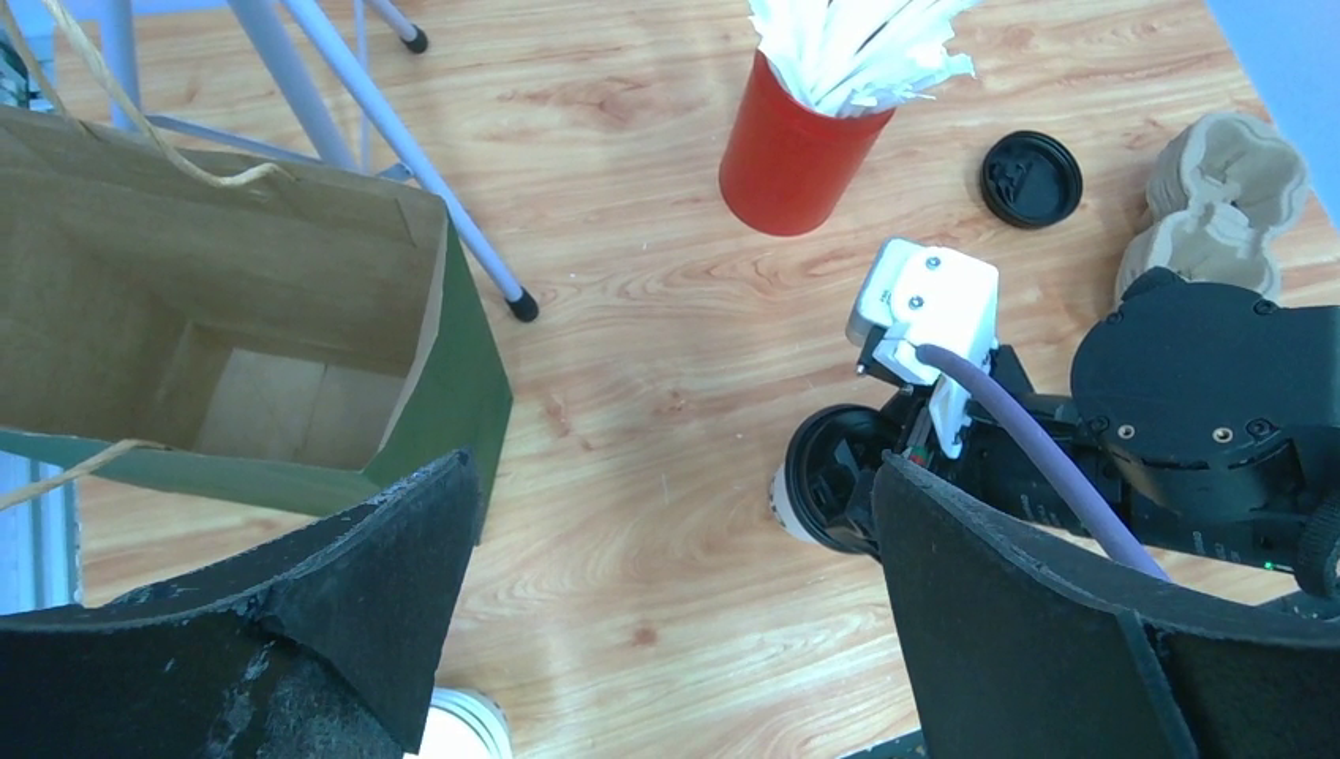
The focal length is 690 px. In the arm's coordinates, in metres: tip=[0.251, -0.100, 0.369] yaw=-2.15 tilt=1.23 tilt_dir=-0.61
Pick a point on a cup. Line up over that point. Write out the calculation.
Cup: at (794, 158)
Going straight down, the gripper lands at: (621, 578)
Error right in the image ≈ 0.107 m
Error up in the image ≈ 0.282 m
Image right, in the arm's axes = (cos(yaw), sin(yaw)) = (cos(-2.15), sin(-2.15)) = (-0.547, -0.837)
Image up, in the arm's axes = (-sin(yaw), cos(yaw)) = (0.837, -0.547)
Move = error right × image right + error up × image up = 0.107 × (-0.547, -0.837) + 0.282 × (0.837, -0.547) = (0.178, -0.244) m
New position = tip + move = (0.251, -0.100) + (0.178, -0.244) = (0.429, -0.344) m
Length of the move = √(0.178² + (-0.244)²) = 0.302 m
Already lined up (within 0.02 m)? 0.302 ≥ 0.02, so no
